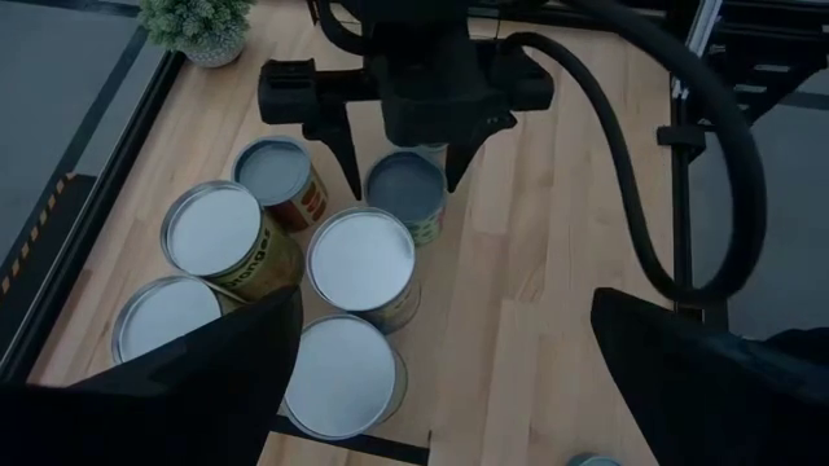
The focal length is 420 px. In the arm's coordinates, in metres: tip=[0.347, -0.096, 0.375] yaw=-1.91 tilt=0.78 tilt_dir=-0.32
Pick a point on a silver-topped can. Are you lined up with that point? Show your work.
Silver-topped can: at (176, 304)
Spot straight below the gripper: (433, 402)
Error right in the image ~ -0.163 m
Error up in the image ~ 0.041 m
Image right, in the arm's axes = (cos(yaw), sin(yaw)) = (cos(-1.91), sin(-1.91)) = (-0.333, -0.943)
Image up, in the arm's axes = (-sin(yaw), cos(yaw)) = (0.943, -0.333)
Move = error right * image right + error up * image up = -0.163 * (-0.333, -0.943) + 0.041 * (0.943, -0.333) = (0.093, 0.140) m
Target = tip + move = (0.347, -0.096) + (0.093, 0.140) = (0.440, 0.044) m
Length of the move = sqrt(0.093**2 + 0.140**2) = 0.168 m
Lined up (within 0.02 m)? 0.168 >= 0.02, so no
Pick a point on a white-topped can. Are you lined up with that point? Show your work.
White-topped can: at (360, 247)
Spot straight below the gripper: (433, 402)
Error right in the image ~ -0.050 m
Error up in the image ~ 0.078 m
Image right, in the arm's axes = (cos(yaw), sin(yaw)) = (cos(-1.91), sin(-1.91)) = (-0.333, -0.943)
Image up, in the arm's axes = (-sin(yaw), cos(yaw)) = (0.943, -0.333)
Move = error right * image right + error up * image up = -0.050 * (-0.333, -0.943) + 0.078 * (0.943, -0.333) = (0.090, 0.021) m
Target = tip + move = (0.347, -0.096) + (0.090, 0.021) = (0.437, -0.075) m
Length of the move = sqrt(0.090**2 + 0.021**2) = 0.092 m
Lined up (within 0.02 m)? 0.092 >= 0.02, so no
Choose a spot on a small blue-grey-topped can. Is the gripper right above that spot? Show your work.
Small blue-grey-topped can: at (404, 180)
Spot straight below the gripper: (433, 402)
Error right in the image ~ -0.024 m
Error up in the image ~ 0.153 m
Image right, in the arm's axes = (cos(yaw), sin(yaw)) = (cos(-1.91), sin(-1.91)) = (-0.333, -0.943)
Image up, in the arm's axes = (-sin(yaw), cos(yaw)) = (0.943, -0.333)
Move = error right * image right + error up * image up = -0.024 * (-0.333, -0.943) + 0.153 * (0.943, -0.333) = (0.152, -0.028) m
Target = tip + move = (0.347, -0.096) + (0.152, -0.028) = (0.499, -0.124) m
Length of the move = sqrt(0.152**2 + (-0.028)**2) = 0.155 m
Lined up (within 0.02 m)? 0.155 >= 0.02, so no
